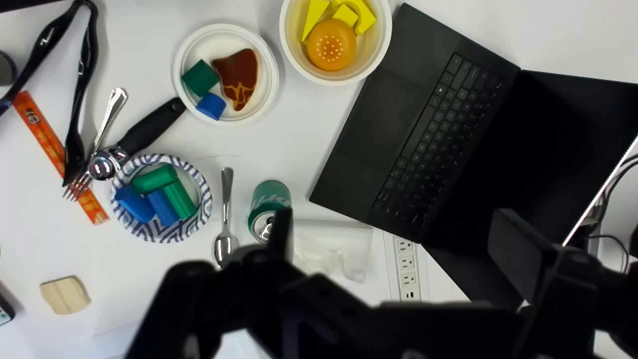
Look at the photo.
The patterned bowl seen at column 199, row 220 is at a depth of 58.6 cm.
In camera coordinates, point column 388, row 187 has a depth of 63.3 cm.
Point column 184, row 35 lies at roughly 52.1 cm from the camera.
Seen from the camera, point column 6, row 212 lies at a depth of 57.7 cm.
